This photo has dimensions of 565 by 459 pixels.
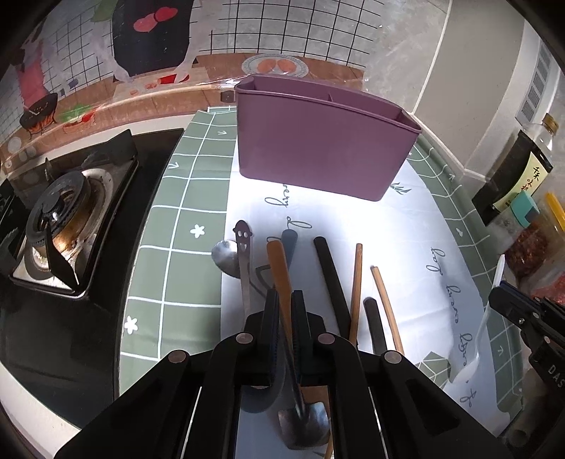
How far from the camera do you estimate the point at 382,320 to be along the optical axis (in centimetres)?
16.6

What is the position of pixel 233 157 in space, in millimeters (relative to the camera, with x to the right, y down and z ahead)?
(-65, -107, 266)

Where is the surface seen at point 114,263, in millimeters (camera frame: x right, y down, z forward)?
(-159, 23, 158)

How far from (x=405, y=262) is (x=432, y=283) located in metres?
0.04

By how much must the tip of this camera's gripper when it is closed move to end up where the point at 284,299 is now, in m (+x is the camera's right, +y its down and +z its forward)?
(0.001, 0.009, 0.020)

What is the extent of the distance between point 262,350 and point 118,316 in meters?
0.14

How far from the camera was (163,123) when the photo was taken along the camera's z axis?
12.25 inches

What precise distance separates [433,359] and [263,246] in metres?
0.20

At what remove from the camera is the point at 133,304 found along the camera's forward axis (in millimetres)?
141

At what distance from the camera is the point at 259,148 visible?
209 mm

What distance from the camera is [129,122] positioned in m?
0.31

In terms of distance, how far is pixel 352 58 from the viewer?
0.28 metres

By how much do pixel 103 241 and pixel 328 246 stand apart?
231mm

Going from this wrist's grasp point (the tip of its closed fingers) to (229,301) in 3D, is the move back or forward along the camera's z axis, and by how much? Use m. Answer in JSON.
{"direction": "forward", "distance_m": 0.032}

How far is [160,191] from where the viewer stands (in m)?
0.21

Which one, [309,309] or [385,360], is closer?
[385,360]

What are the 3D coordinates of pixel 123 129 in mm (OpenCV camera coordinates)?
(-316, -216, 302)

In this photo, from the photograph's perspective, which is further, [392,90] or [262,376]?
[392,90]

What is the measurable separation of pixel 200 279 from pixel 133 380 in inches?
4.13

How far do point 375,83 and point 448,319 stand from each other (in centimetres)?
42.3

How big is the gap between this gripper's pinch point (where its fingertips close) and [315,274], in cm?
6.2

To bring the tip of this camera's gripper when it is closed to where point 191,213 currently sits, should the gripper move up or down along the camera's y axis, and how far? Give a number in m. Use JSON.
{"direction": "up", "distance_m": 0.060}

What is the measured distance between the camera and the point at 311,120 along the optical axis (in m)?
0.18

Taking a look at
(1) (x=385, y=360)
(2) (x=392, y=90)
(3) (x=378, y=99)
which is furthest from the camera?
(2) (x=392, y=90)

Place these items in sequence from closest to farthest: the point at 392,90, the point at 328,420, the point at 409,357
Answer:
the point at 328,420
the point at 409,357
the point at 392,90

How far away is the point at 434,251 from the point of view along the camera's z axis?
21.9 centimetres

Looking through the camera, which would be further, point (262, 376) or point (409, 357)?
point (409, 357)
